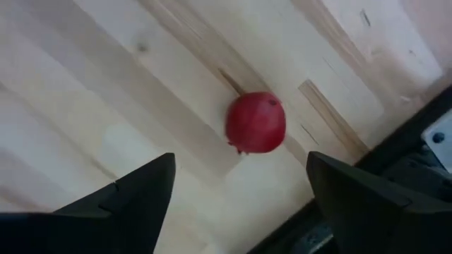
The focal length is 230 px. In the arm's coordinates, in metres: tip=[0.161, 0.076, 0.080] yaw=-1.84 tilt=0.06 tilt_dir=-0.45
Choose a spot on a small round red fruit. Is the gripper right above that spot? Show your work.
Small round red fruit: pixel (256, 121)
Where the gripper would land: (238, 125)
Gap right in the image ≈ 0.012 m
Gap up in the image ≈ 0.004 m
Image right, in the arm's axes = (cos(yaw), sin(yaw)) = (cos(-1.84), sin(-1.84)) = (-0.266, -0.964)
Image up, in the arm's axes = (-sin(yaw), cos(yaw)) = (0.964, -0.266)
Move = gap right × image right + gap up × image up = 0.012 × (-0.266, -0.964) + 0.004 × (0.964, -0.266) = (0.001, -0.013) m
Goal = tip + move = (0.161, 0.076) + (0.001, -0.013) = (0.162, 0.063) m
Distance to move = √(0.001² + (-0.013)²) = 0.013 m
Lined up (within 0.02 m)? 0.013 < 0.02, so yes
